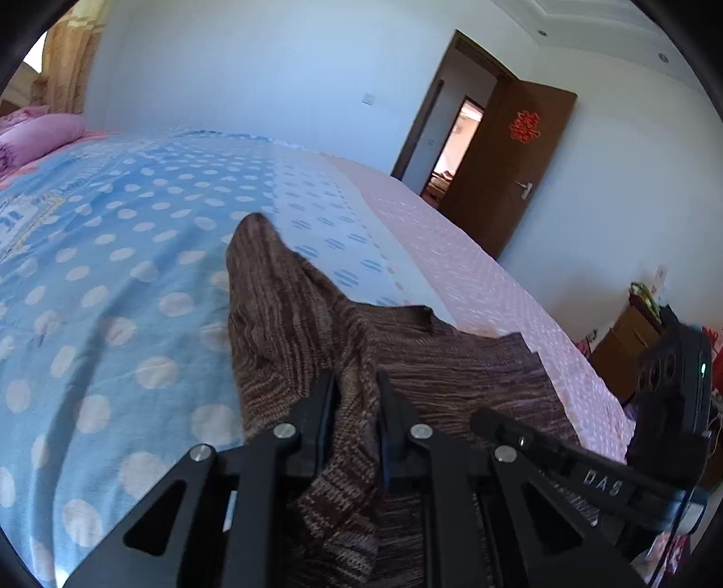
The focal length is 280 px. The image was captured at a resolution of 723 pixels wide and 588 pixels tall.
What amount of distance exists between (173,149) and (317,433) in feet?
2.676

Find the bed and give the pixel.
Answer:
[113, 271]

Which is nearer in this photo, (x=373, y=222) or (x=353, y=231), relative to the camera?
(x=353, y=231)

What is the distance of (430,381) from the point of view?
0.721ft

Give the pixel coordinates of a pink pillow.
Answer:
[40, 135]

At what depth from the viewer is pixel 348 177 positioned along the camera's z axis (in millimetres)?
798

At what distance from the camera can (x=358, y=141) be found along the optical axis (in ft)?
6.192

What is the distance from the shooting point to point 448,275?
45.0cm

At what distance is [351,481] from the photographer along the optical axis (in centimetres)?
6.7

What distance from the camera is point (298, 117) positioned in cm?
163.7

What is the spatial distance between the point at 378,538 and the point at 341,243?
0.348 m

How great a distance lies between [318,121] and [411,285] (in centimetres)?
192.5

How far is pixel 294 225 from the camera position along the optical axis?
37.4 cm

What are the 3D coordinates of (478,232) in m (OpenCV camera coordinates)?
(1.134, -0.683, 2.262)

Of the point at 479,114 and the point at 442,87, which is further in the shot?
the point at 479,114

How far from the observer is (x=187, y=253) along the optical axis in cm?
25.1

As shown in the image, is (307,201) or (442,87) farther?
(442,87)

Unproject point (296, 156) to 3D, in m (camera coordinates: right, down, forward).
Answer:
(-0.195, -0.520, 0.837)

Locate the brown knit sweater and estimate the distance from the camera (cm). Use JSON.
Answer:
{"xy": [289, 311], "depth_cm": 12.8}

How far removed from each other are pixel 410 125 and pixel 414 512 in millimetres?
2434
